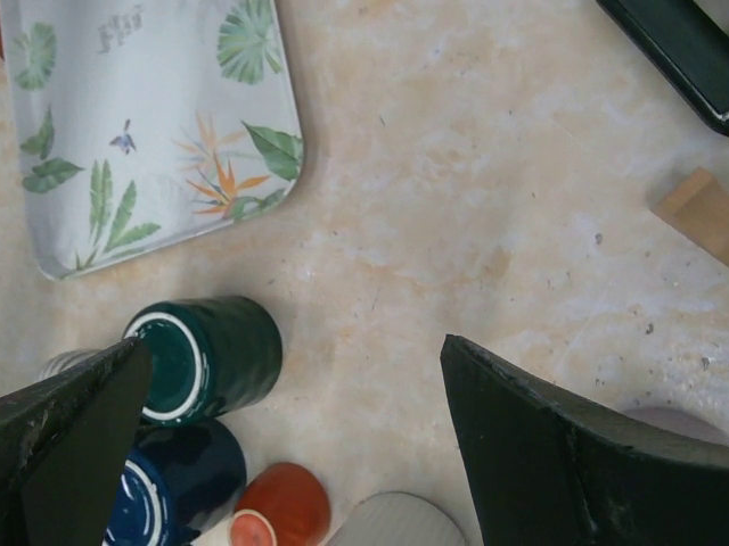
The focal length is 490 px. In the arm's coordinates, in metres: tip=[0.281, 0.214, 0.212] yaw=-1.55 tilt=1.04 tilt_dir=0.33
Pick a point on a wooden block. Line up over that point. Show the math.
Wooden block: at (698, 209)
Spot straight below the gripper: (434, 332)
Offset right in the picture ≈ 0.139 m
Offset up in the picture ≈ 0.065 m
Picture right, in the arm's axes = (cos(yaw), sin(yaw)) = (cos(-1.55), sin(-1.55)) = (0.021, -1.000)
Picture up, in the arm's axes = (-sin(yaw), cos(yaw)) = (1.000, 0.021)
Move = offset right × picture right + offset up × picture up = 0.139 × (0.021, -1.000) + 0.065 × (1.000, 0.021) = (0.068, -0.138) m
Target = tip + move = (0.281, 0.214) + (0.068, -0.138) = (0.349, 0.076) m
Distance to move = √(0.068² + (-0.138)²) = 0.154 m
Lined up before moving (within 0.02 m)? 0.154 ≥ 0.02, so no
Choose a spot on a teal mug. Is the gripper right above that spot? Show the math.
Teal mug: at (212, 338)
Spot straight below the gripper: (434, 332)
Offset right in the picture ≈ -0.123 m
Offset up in the picture ≈ -0.004 m
Picture right, in the arm's axes = (cos(yaw), sin(yaw)) = (cos(-1.55), sin(-1.55)) = (0.021, -1.000)
Picture up, in the arm's axes = (-sin(yaw), cos(yaw)) = (1.000, 0.021)
Move = offset right × picture right + offset up × picture up = -0.123 × (0.021, -1.000) + (-0.004) × (1.000, 0.021) = (-0.007, 0.123) m
Target = tip + move = (0.281, 0.214) + (-0.007, 0.123) = (0.274, 0.337) m
Distance to move = √((-0.007)² + 0.123²) = 0.123 m
Lined up (within 0.02 m)? 0.123 ≥ 0.02, so no
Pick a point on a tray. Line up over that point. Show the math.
Tray: at (157, 127)
Spot straight below the gripper: (434, 332)
Offset right in the picture ≈ -0.231 m
Offset up in the picture ≈ 0.174 m
Picture right, in the arm's axes = (cos(yaw), sin(yaw)) = (cos(-1.55), sin(-1.55)) = (0.021, -1.000)
Picture up, in the arm's axes = (-sin(yaw), cos(yaw)) = (1.000, 0.021)
Move = offset right × picture right + offset up × picture up = -0.231 × (0.021, -1.000) + 0.174 × (1.000, 0.021) = (0.169, 0.235) m
Target = tip + move = (0.281, 0.214) + (0.169, 0.235) = (0.450, 0.449) m
Distance to move = √(0.169² + 0.235²) = 0.289 m
Lined up before moving (within 0.02 m)? 0.289 ≥ 0.02, so no
